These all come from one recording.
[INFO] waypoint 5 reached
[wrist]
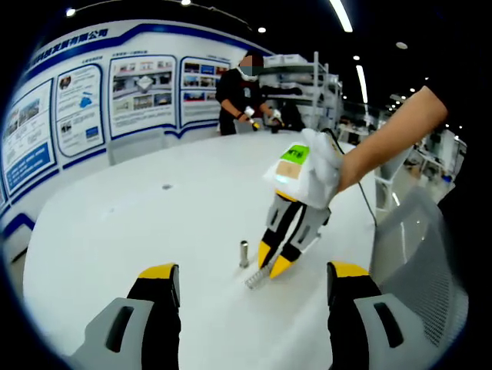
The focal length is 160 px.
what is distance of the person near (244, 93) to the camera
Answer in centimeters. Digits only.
138
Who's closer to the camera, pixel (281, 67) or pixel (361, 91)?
pixel (281, 67)
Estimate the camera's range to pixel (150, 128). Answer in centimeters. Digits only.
175
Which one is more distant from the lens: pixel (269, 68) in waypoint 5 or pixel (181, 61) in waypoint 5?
pixel (269, 68) in waypoint 5
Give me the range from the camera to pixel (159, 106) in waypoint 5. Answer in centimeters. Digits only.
173
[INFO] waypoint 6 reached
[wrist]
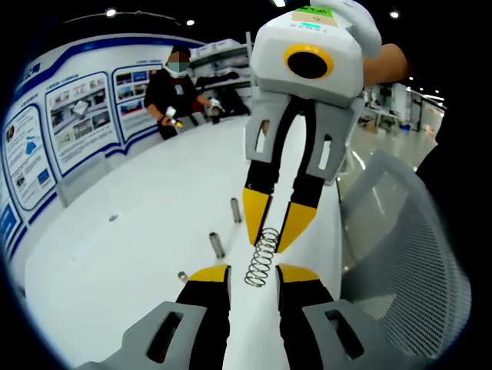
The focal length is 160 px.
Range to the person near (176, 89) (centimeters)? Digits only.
118
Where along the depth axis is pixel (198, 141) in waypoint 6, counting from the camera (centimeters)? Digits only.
94
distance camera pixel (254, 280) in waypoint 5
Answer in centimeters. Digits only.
22
